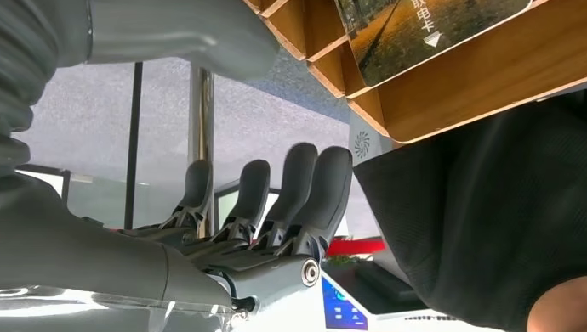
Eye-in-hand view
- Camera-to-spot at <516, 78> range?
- About 151 millimetres.
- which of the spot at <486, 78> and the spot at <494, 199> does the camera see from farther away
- The spot at <494, 199>.
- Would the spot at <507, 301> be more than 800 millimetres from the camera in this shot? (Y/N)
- N.
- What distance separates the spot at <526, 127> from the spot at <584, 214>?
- About 157 millimetres.
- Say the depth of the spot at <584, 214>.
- About 570 millimetres.
